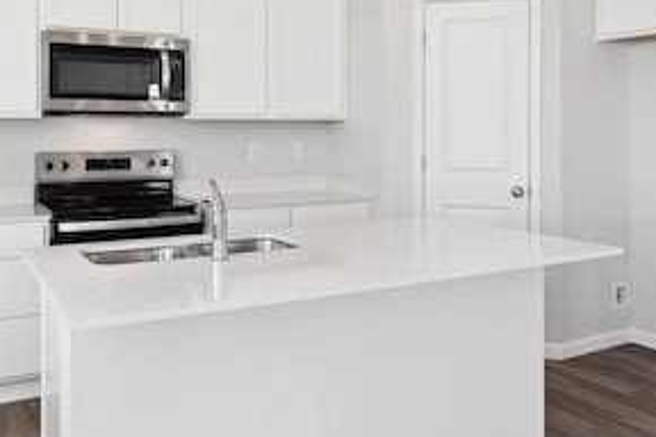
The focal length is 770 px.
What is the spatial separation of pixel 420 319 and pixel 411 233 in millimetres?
448

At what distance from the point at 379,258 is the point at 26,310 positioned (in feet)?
6.66

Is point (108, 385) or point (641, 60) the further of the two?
point (641, 60)

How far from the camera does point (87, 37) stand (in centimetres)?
391

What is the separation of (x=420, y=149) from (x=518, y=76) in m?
0.69

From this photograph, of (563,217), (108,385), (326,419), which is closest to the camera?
(108,385)

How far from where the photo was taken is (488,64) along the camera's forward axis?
4.29 m

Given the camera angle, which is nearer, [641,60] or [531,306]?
[531,306]

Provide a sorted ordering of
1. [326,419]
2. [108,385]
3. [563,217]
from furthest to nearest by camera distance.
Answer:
[563,217]
[326,419]
[108,385]

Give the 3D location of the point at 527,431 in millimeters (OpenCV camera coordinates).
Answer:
(725, 763, 2845)

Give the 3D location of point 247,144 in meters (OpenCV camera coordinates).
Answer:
(-0.51, -0.48, 4.83)

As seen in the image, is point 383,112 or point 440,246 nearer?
point 440,246

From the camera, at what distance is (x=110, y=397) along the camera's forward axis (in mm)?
2069

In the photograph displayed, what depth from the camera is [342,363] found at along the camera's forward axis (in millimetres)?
2439

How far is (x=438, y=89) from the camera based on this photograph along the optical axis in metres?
4.38

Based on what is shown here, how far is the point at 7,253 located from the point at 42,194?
593 mm

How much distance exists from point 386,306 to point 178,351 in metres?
0.69

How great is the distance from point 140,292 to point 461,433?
1.31 metres

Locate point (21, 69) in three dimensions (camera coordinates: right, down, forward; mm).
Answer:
(-1524, -751, 3798)

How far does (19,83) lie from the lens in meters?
3.81

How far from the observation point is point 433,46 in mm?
4358

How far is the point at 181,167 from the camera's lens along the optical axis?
4.60 meters

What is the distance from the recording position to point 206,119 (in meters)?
4.45
